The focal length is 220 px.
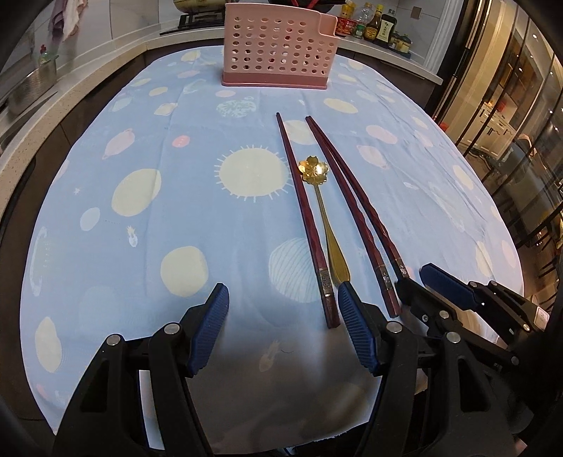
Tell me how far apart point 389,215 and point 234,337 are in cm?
16.1

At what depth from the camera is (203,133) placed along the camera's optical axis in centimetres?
20.6

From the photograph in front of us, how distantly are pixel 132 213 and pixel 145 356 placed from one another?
124mm

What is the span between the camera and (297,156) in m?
0.20

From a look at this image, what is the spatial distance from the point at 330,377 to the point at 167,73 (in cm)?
53.0

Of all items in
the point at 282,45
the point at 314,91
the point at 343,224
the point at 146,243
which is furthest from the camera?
the point at 314,91

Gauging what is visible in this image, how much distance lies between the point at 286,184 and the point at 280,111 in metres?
0.13

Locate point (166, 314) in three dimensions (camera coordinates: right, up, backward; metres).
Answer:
(-0.071, -0.053, -0.112)

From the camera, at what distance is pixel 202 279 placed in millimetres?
128

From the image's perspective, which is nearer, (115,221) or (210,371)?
(210,371)

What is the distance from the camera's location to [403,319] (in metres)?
0.13

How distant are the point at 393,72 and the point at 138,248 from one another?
1079 millimetres

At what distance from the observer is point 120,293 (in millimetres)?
112

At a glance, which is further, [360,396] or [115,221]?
[115,221]

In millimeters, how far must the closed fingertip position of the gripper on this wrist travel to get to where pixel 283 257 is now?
21

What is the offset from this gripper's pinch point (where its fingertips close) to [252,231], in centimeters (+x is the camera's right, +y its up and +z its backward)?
(-2.1, 3.3, -2.2)

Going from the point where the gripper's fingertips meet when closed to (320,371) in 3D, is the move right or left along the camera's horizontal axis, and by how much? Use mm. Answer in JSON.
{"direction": "right", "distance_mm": 23}

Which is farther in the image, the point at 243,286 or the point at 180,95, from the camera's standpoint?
the point at 180,95

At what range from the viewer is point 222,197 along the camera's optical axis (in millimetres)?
164

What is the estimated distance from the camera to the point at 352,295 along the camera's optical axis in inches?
4.02

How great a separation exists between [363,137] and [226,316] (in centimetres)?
24.9

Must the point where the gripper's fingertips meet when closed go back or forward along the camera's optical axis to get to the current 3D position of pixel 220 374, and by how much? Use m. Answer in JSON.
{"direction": "back", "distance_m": 0.031}

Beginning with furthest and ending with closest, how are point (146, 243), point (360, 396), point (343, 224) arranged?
point (343, 224)
point (146, 243)
point (360, 396)

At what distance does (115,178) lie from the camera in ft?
0.53

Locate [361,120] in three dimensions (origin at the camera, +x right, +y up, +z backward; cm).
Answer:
(11.5, 15.5, -27.0)

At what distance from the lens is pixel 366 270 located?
14.8 cm

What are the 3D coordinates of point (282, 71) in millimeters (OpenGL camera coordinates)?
(1, 250, -279)
